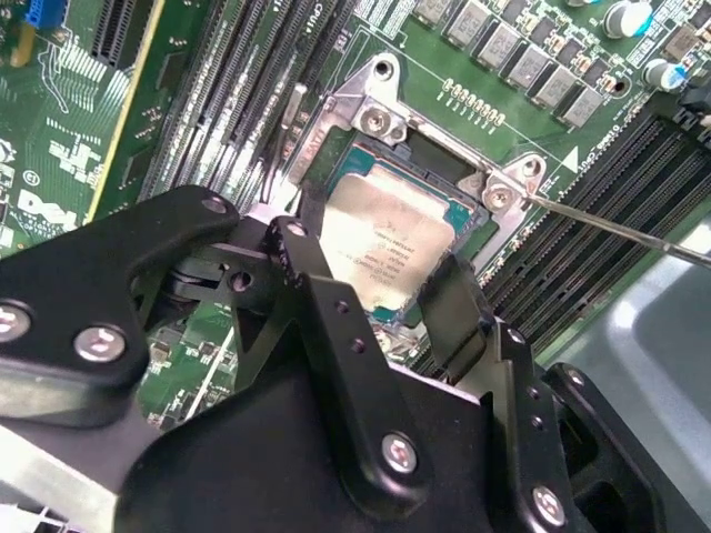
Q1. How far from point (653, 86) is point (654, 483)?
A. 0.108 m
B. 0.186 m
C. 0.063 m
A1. A

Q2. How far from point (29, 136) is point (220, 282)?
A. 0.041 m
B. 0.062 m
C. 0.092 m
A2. C

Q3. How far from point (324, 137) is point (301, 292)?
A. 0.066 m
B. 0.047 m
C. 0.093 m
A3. A

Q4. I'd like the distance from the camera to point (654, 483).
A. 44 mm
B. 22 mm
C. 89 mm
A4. C

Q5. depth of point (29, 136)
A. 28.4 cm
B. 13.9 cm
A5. B

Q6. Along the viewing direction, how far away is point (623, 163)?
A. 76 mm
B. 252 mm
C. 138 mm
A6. C

